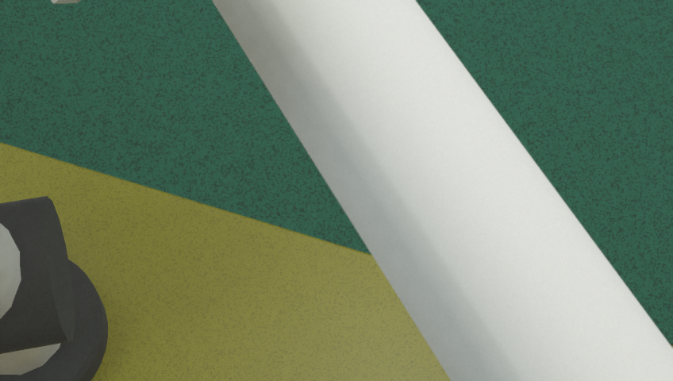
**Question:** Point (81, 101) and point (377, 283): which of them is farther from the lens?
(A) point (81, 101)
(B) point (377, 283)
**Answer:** A

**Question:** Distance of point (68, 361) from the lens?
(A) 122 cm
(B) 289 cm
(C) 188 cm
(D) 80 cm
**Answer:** D

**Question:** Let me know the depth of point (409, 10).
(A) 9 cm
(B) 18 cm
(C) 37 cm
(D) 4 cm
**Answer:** C

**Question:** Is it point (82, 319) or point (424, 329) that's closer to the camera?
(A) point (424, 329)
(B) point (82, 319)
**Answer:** A

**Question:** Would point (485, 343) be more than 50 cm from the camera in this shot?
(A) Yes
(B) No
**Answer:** B

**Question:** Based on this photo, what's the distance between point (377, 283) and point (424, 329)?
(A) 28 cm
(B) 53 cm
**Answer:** B

